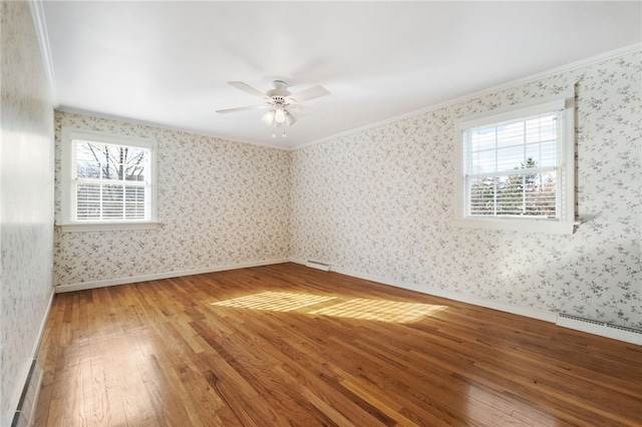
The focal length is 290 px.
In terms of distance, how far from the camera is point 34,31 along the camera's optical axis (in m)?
2.06

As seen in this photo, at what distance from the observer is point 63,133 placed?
12.7 feet

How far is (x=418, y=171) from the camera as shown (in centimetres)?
393

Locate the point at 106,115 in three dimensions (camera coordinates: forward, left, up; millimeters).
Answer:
(4121, 3083, 1408)

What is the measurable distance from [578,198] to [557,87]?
3.67ft

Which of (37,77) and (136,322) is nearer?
(37,77)

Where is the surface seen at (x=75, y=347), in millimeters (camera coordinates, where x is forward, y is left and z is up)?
(2322, 1989, -1086)

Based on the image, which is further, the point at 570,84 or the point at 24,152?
the point at 570,84

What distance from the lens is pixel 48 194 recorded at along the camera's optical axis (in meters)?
3.16

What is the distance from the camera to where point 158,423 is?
4.88 feet

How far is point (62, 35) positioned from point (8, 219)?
1.76 metres

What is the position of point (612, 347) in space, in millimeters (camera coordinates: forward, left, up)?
(2328, -2369, -1089)

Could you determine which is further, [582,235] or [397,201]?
[397,201]

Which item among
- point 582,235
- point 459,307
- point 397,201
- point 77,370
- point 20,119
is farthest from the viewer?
point 397,201

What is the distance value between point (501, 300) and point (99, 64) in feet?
15.6

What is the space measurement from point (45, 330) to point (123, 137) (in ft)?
9.24

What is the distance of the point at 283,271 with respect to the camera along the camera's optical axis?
17.3ft

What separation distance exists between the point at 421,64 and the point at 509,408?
272 cm

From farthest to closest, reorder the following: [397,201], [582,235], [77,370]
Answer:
[397,201], [582,235], [77,370]

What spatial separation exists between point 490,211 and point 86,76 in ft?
15.1

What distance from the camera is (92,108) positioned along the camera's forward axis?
3.86m

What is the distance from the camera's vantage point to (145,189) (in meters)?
4.56

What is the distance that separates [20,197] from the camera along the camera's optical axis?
1.66 metres
